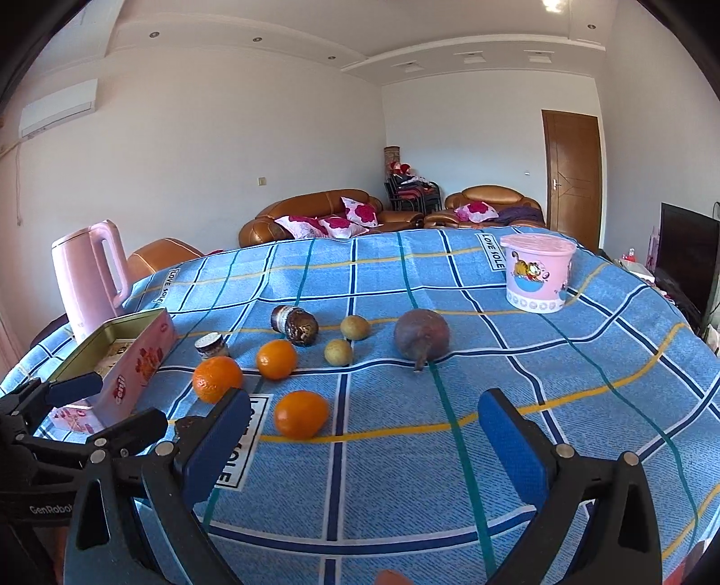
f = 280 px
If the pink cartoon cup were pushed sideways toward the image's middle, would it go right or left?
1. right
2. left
2
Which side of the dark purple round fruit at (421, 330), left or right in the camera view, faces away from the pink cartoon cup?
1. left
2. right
1
